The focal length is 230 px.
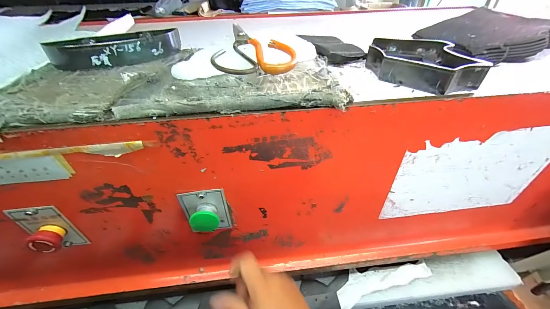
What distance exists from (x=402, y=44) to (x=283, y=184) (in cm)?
27.7

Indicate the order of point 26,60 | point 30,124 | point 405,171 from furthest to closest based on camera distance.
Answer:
1. point 26,60
2. point 405,171
3. point 30,124

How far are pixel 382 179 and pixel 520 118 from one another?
0.18 m

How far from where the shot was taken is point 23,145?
238mm

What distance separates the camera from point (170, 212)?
0.34 metres

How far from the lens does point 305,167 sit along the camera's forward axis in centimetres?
30.8

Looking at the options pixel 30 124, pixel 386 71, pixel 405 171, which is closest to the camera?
pixel 30 124

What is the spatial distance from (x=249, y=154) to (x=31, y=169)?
23.2 centimetres

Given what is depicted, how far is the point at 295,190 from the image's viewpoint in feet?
1.10

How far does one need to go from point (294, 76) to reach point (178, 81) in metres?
0.14

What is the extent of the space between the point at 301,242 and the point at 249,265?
0.16m

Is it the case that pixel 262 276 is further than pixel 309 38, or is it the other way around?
pixel 309 38

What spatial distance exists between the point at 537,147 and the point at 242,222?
17.35 inches

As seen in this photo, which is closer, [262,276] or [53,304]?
[262,276]

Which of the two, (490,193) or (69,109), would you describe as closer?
(69,109)

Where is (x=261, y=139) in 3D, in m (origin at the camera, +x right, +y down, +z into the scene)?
(-0.016, -0.017, 0.269)

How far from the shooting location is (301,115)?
25.6 cm

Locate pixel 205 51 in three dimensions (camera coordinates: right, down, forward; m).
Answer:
(-0.094, -0.139, 0.315)

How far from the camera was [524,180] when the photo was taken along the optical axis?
38.3 centimetres

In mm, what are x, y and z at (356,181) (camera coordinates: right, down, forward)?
(119, 39, 343)

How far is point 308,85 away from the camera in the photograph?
26.2 cm

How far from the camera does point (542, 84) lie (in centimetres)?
41.0

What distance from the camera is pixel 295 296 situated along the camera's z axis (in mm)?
288
